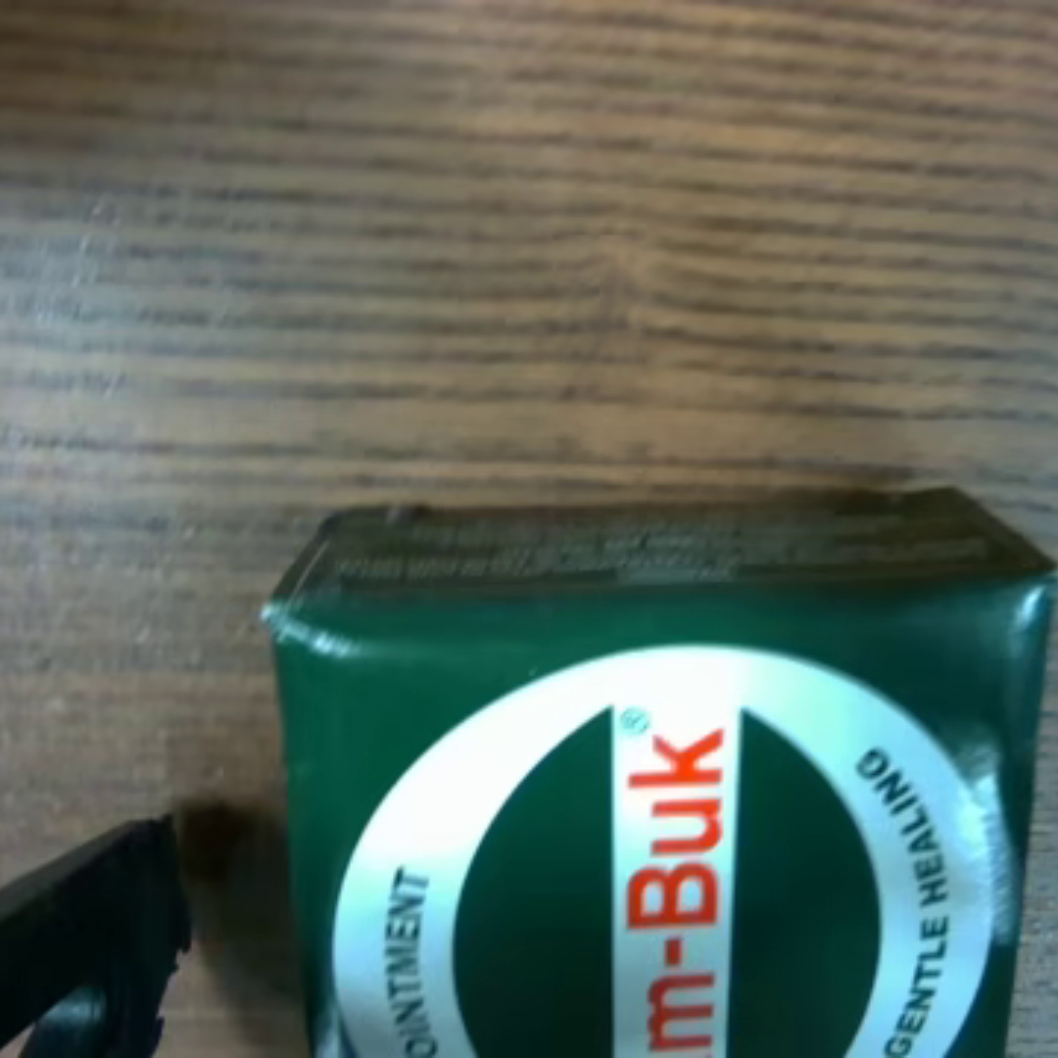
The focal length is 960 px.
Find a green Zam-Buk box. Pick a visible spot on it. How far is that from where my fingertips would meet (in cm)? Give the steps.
Where the fingertips would meet: at (638, 869), depth ~ 9.5 cm
Green Zam-Buk box: at (662, 718), depth ~ 7.7 cm
Forward = object depth - fingertip depth = 7.7 - 9.5 = -1.8 cm
Right of the fingertips ~ 0.2 cm
Down from the fingertips ~ -1.9 cm
Distance = sqrt(forward**2 + right**2 + down**2) = sqrt((-1.8)**2 + 0.2**2 + (-1.9)**2) = 2.6 cm
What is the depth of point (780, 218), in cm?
9.7
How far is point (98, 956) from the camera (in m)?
0.08
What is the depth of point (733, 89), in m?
0.09
